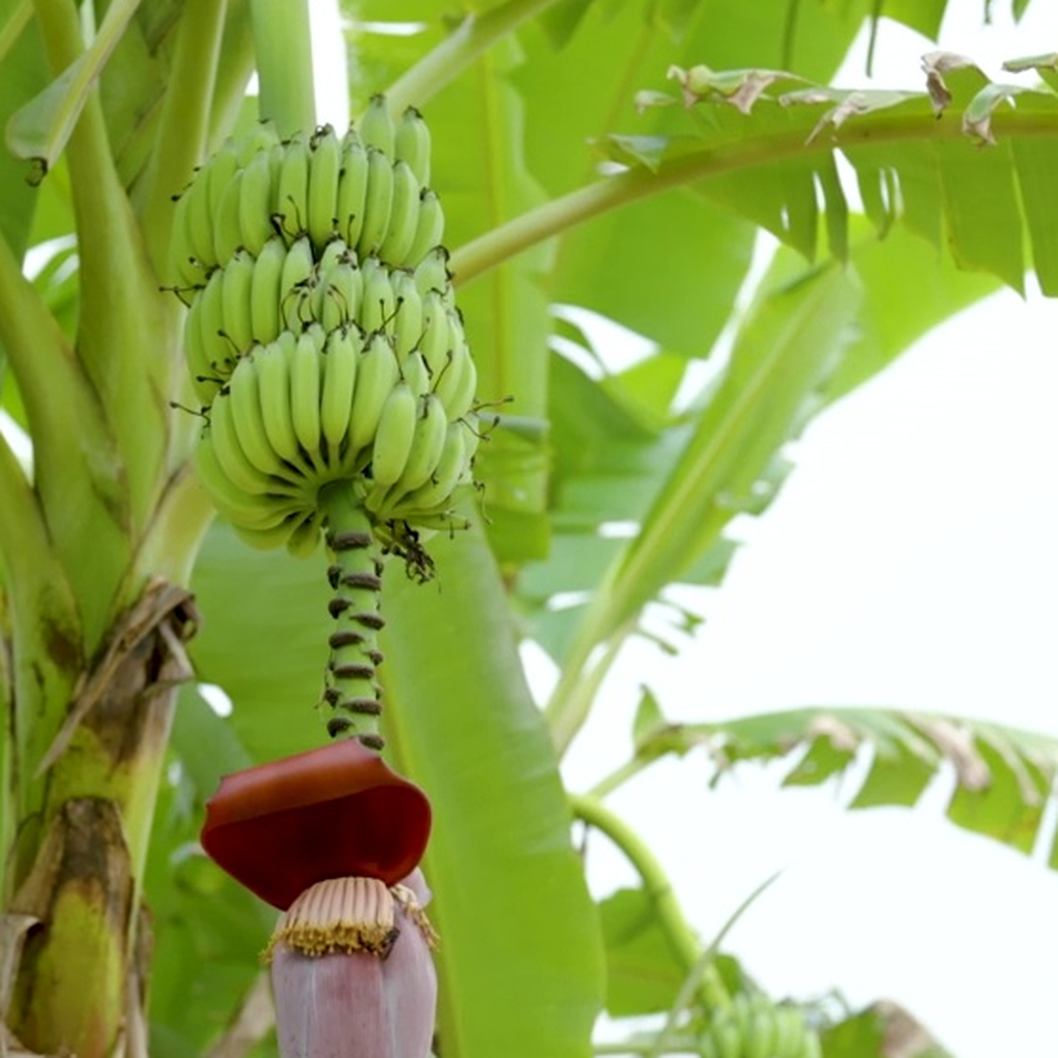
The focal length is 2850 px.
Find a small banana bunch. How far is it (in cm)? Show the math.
Position in the image: (327, 333)
Edge pixels: (308, 133), (386, 542)
Size in pixels = sqrt((386 - 308)**2 + (542 - 133)**2) = 416 px
Real size ~ 29.7 cm
Distance = focal length * real size / size in pixels = 2850 * 29.7 / 416 = 203.5 cm
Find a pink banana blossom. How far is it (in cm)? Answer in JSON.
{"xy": [340, 954], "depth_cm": 189.5}
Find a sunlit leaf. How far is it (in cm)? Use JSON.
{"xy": [1047, 802], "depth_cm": 358.0}
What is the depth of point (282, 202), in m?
2.070
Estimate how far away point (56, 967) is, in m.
2.281
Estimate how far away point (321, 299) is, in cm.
199.9
